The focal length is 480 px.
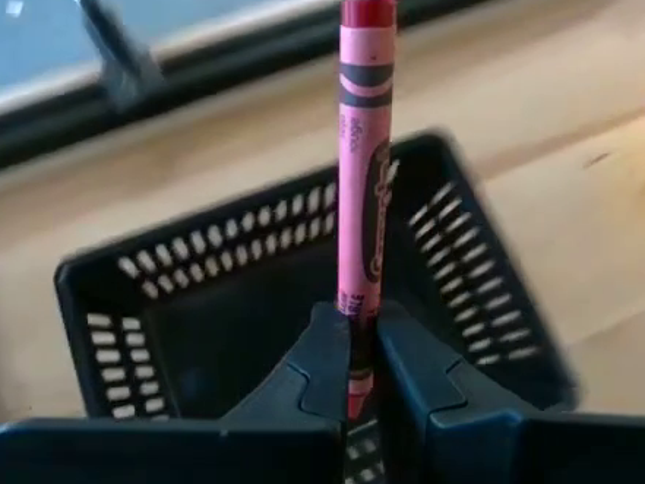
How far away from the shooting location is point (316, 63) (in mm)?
255

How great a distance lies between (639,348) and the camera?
8.66 inches

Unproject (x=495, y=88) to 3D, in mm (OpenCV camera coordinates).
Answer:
(92, -83, 256)

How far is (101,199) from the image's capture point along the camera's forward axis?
0.745 feet

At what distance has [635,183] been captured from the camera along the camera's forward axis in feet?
0.801

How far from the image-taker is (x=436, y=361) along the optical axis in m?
0.075

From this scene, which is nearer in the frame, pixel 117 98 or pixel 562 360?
pixel 562 360

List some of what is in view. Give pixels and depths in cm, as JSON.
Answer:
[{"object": "black bin", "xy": [281, 309], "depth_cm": 21.4}, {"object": "red crayon", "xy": [363, 154], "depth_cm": 7.6}]

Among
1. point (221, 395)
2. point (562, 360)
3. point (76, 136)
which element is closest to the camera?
point (562, 360)

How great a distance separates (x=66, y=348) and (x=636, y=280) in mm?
268

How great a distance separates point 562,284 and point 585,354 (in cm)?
3.3

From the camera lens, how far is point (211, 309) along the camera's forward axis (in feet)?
0.697

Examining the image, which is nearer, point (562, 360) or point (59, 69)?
point (562, 360)

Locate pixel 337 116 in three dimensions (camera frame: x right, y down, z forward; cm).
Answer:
(0.7, -6.5, 24.7)

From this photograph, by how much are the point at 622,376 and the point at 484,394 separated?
0.633 feet

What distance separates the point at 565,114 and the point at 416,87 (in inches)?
3.18

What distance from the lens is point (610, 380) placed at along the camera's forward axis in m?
0.215

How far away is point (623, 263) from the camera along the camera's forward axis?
231mm
